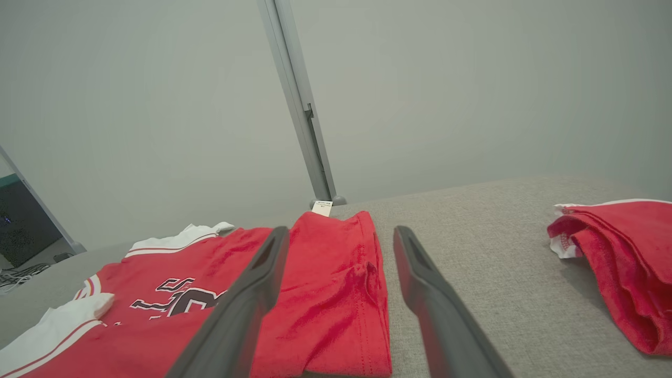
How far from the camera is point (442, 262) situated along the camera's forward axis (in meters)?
0.252

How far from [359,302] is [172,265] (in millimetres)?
283

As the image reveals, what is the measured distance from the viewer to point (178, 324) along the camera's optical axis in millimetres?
236

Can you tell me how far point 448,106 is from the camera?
624 millimetres

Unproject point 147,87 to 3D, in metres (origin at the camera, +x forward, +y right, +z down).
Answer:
(0.674, -0.500, -0.323)

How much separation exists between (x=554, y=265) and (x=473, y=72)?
1.737 feet

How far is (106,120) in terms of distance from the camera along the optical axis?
28.46 inches

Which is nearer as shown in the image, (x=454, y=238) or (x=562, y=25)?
(x=454, y=238)

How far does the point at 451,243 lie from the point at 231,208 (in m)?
0.707

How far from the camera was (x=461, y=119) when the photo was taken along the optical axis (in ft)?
2.080

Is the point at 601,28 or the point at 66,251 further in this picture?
the point at 66,251

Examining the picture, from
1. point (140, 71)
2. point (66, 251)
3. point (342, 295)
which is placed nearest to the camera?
point (342, 295)

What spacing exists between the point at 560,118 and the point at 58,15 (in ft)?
4.208

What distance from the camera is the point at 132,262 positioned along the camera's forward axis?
38.4 centimetres

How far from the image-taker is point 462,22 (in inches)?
21.49

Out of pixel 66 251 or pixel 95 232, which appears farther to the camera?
pixel 66 251

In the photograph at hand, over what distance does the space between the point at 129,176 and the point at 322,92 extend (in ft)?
2.163

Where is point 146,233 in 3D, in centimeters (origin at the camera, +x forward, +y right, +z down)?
(89.6, -66.2, 8.8)

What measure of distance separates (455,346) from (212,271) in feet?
0.991

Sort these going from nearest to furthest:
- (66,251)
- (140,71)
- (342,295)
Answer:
(342,295), (140,71), (66,251)

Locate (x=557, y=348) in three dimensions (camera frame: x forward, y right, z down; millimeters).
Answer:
(164, 146, 92)

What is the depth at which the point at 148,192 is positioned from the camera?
0.820 metres

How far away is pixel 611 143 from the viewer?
24.31 inches
